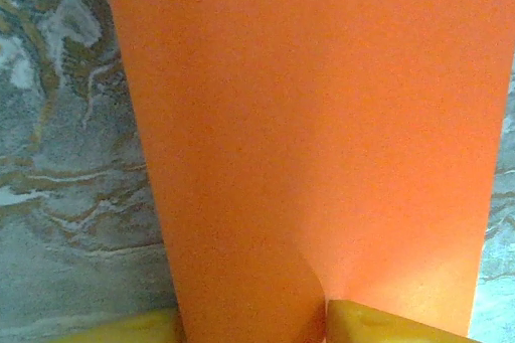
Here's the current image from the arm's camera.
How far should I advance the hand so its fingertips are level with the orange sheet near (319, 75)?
8 millimeters.

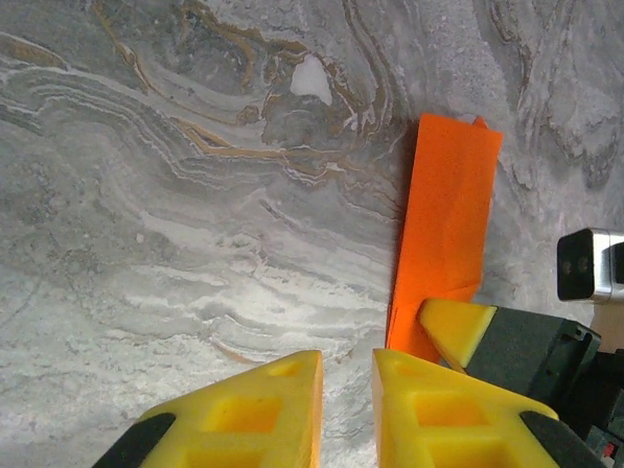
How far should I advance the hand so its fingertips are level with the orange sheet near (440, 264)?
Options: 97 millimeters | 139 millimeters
139 millimeters

